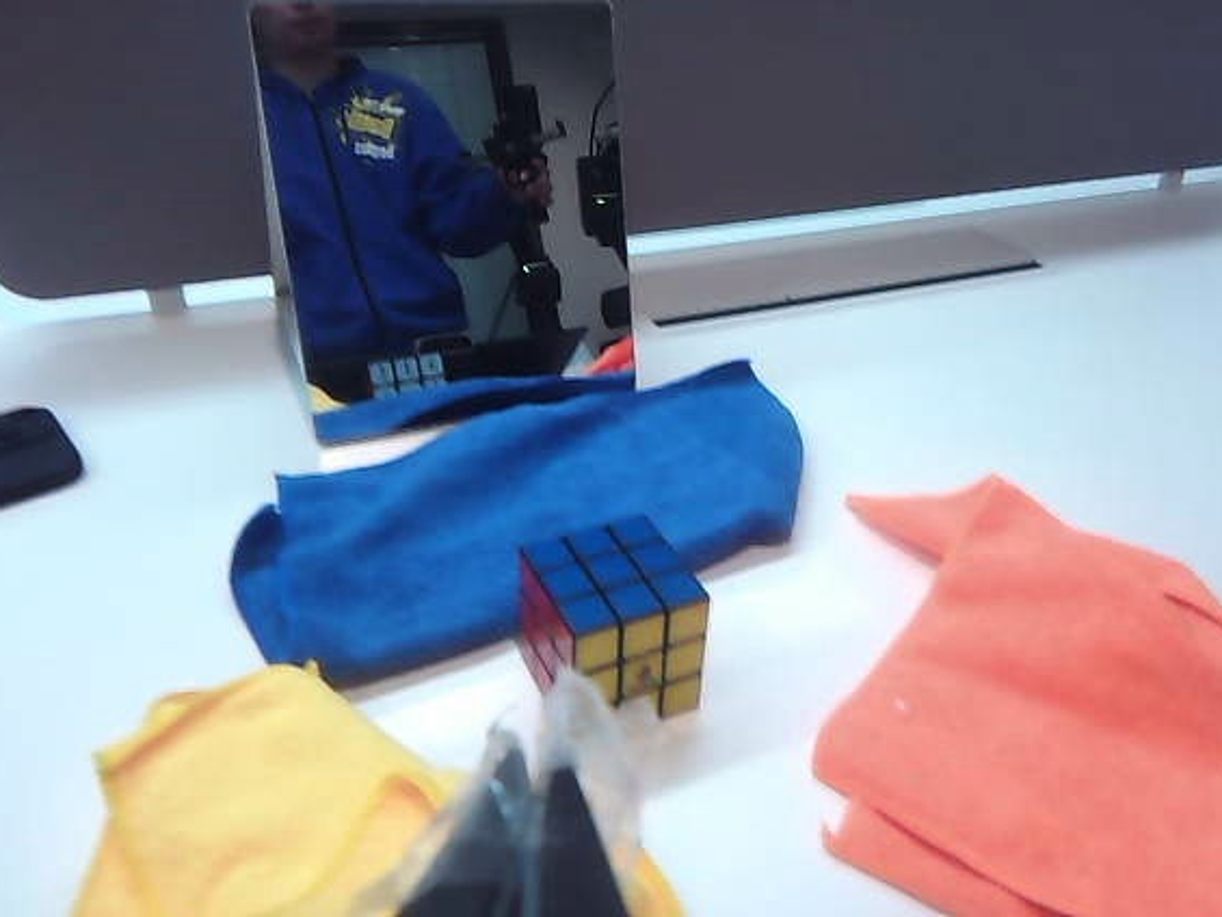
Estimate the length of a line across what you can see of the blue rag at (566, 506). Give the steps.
Actual size ≈ 29.9 cm
Edge pixels: (239, 603), (799, 438)
Size in the image = √((799 - 239)² + (603 - 438)²) = 584 px
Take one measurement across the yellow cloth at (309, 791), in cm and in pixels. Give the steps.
Actual size ≈ 11.3 cm
Edge pixels: (104, 791), (450, 791)
Size in the image = 450 - 104 = 346 px
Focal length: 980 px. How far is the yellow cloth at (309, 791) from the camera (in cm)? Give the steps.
Depth = focal length · actual size / size in the image = 980 · 11.3 / 346 = 32.0 cm
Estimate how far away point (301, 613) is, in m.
0.417
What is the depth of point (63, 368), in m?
0.618
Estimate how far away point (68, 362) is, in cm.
62.6
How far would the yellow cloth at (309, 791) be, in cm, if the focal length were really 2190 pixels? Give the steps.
Depth = focal length · actual size / size in the image = 2190 · 11.3 / 346 = 71.5 cm
